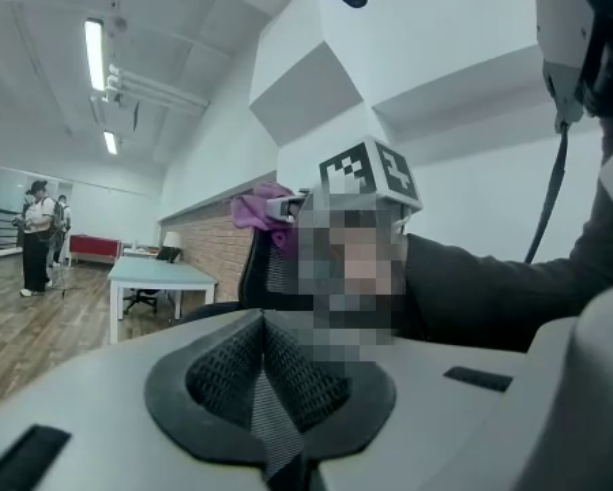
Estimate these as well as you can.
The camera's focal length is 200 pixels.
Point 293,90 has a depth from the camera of 0.565 m.
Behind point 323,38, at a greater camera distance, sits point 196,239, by 1.706 m.
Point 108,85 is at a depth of 1.250 m.
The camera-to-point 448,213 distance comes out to 0.542 m.
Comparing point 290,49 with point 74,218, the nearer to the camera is point 290,49.
